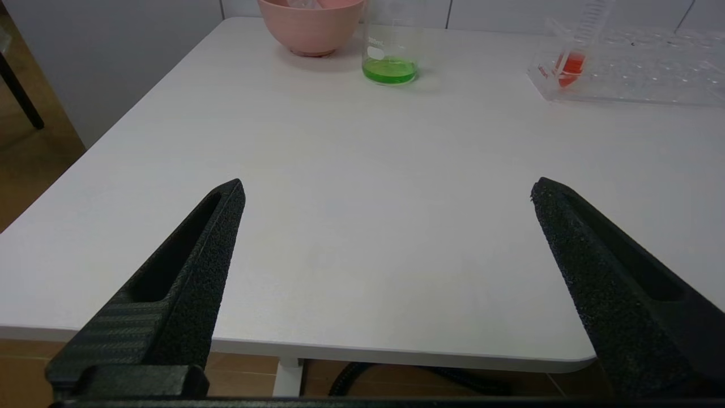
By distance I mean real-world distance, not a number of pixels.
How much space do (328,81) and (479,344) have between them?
358 millimetres

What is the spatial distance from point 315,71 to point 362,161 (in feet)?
0.648

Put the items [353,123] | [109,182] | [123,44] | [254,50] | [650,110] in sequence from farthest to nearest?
[123,44] > [254,50] > [650,110] > [353,123] > [109,182]

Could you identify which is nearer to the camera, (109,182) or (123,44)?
(109,182)

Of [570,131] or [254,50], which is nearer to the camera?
[570,131]

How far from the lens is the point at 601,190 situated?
1.099 ft

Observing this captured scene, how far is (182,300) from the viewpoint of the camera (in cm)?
7.8

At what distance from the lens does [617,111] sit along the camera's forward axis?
1.442 feet

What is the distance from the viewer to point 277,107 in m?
0.418

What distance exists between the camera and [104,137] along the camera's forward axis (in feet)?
1.194

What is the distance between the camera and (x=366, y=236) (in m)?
0.286

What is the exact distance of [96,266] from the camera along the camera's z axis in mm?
257

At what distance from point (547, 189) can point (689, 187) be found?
0.342m

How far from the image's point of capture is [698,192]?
1.111 feet

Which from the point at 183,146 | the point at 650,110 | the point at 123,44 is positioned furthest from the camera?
the point at 123,44

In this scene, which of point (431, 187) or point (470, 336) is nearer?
point (470, 336)

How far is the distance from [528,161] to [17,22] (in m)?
0.942

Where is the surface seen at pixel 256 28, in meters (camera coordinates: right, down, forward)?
(-0.164, -0.276, 0.582)

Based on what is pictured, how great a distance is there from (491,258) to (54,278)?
309mm

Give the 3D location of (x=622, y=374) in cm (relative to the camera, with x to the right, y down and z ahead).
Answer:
(5.6, 3.7, 7.7)

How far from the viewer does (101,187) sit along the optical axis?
1.029ft

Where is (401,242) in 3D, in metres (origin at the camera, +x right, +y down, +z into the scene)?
(0.033, 0.032, 0.282)

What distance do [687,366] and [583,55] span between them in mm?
475
